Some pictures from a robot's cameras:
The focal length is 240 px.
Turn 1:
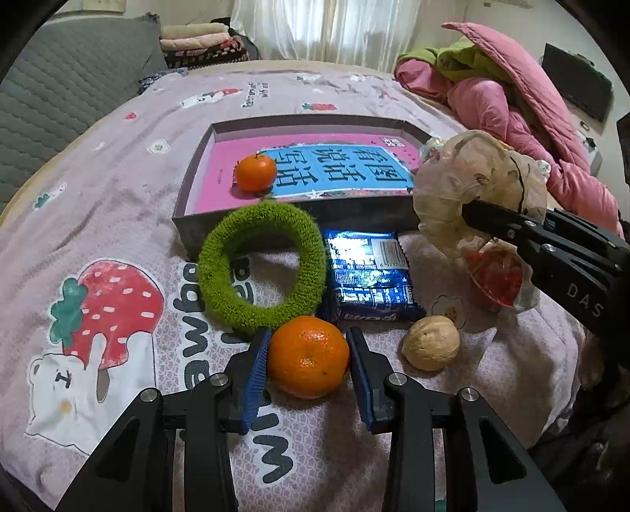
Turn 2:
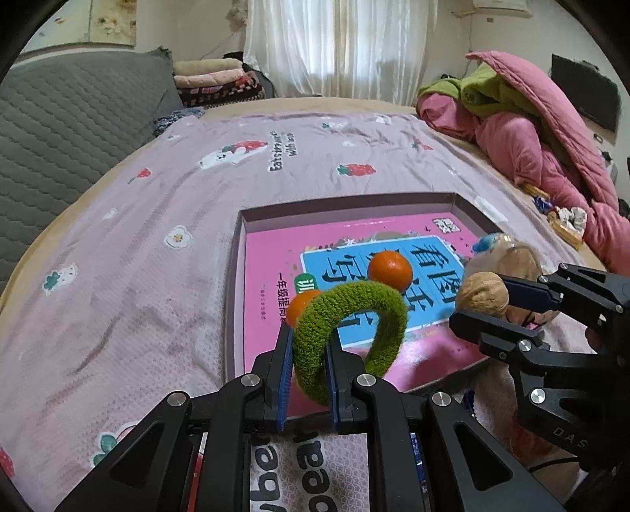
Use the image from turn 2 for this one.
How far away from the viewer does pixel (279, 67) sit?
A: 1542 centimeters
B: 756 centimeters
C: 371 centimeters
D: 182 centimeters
D
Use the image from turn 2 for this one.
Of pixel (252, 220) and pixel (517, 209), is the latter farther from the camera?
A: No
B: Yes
B
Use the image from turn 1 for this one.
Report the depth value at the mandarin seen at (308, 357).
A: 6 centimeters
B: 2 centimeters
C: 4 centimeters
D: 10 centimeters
D
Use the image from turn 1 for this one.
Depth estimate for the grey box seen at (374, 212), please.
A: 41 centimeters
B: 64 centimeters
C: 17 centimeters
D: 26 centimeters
C
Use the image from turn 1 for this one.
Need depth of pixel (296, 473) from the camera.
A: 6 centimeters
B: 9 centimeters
B
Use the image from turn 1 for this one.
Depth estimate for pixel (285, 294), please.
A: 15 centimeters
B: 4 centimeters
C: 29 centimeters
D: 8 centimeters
A
